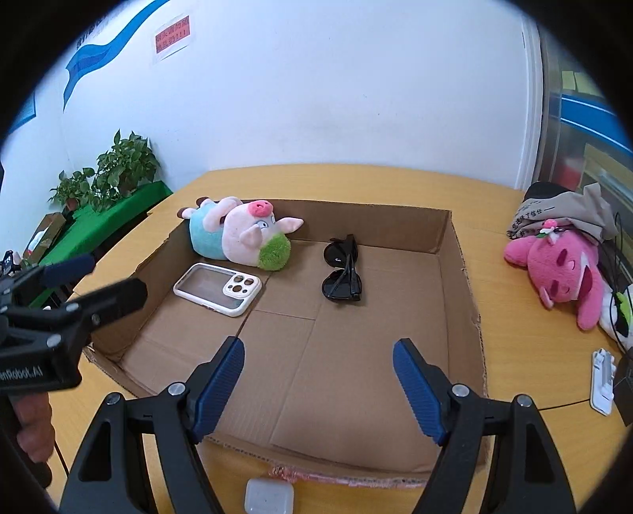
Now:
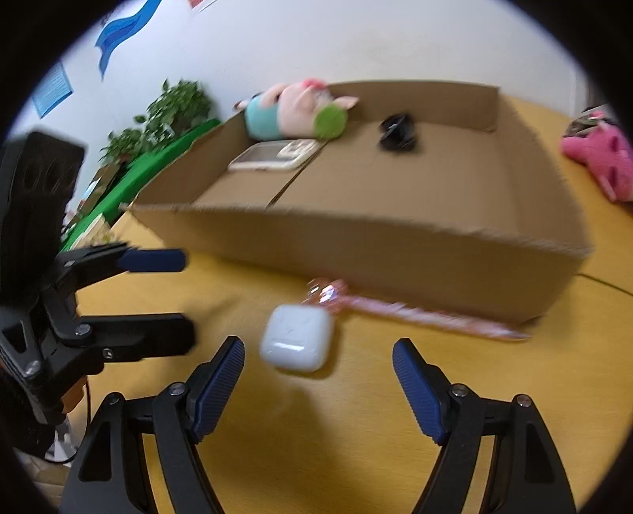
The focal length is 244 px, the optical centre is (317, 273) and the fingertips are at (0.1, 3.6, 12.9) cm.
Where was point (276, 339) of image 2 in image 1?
[255, 506]
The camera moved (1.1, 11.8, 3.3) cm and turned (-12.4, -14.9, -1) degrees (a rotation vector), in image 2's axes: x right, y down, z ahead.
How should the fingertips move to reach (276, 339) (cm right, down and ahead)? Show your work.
In image 1: (255, 506)
Lens distortion: too large to triangulate
Estimated depth ≈ 14.1 cm
Right of the camera ≈ -2.5 cm
Down from the camera ≈ 3.9 cm
From the fingertips = (right, down, depth) - fingertips = (-2.5, 3.9, 14.1) - (0.1, 3.6, 12.9) = (-2.6, 0.3, 1.2) cm
Between the fingers? maybe
